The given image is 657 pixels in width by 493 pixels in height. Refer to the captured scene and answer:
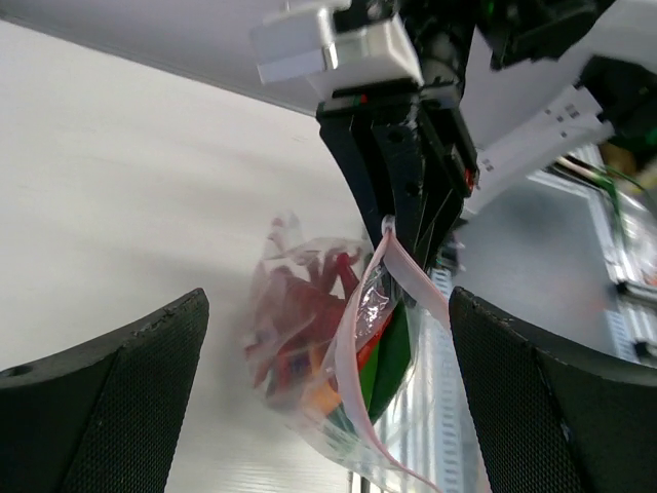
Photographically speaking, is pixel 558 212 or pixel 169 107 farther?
pixel 558 212

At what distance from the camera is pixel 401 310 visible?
24.9cm

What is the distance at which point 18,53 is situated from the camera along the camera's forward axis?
611 millimetres

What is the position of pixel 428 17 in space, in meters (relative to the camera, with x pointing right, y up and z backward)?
(0.057, 0.130, -0.232)

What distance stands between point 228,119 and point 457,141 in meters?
0.543

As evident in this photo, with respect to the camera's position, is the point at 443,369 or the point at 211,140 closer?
the point at 443,369

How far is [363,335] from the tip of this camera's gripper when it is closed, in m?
0.095

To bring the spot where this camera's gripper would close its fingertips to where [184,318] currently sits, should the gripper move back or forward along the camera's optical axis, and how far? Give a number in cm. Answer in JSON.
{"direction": "back", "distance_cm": 2.3}

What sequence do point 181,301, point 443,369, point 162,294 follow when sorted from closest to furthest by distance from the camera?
point 181,301, point 162,294, point 443,369

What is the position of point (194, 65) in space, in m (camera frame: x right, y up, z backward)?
(-0.252, 0.327, -0.739)

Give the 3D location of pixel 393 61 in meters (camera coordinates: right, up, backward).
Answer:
(0.028, 0.082, -0.181)

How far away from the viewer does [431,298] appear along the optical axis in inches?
9.28

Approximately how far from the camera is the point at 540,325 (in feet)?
2.209

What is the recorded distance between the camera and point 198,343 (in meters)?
0.142

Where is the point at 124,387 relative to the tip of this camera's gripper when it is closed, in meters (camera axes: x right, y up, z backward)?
(-0.045, -0.016, 0.059)

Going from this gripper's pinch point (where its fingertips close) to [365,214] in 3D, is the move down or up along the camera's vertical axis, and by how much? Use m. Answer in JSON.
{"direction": "up", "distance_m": 0.035}

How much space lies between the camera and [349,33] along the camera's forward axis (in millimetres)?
171

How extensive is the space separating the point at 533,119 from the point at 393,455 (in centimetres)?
44.3

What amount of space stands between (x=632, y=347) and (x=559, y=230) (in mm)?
248

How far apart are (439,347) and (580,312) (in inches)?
12.50

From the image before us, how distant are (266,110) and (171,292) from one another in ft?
1.232

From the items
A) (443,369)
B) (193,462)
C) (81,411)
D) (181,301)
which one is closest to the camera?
(81,411)

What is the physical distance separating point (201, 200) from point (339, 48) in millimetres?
457

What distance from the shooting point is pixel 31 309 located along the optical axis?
17.58 inches

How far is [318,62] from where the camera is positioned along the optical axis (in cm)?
17.4

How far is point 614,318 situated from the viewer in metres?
0.734
